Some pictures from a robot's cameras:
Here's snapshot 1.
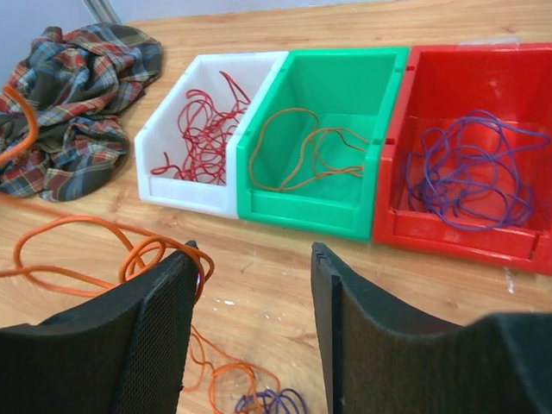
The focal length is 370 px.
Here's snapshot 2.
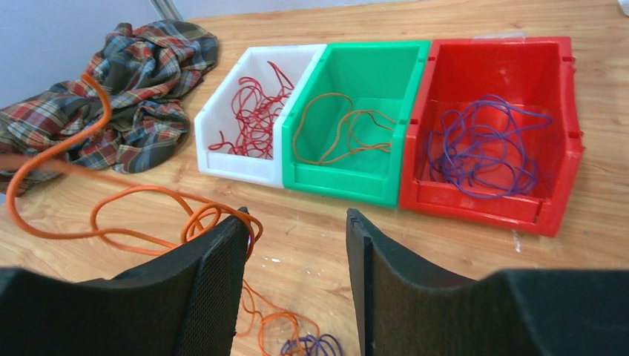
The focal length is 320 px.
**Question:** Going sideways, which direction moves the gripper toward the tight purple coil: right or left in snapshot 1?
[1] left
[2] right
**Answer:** 2

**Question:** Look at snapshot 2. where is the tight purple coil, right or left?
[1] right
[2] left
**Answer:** 1

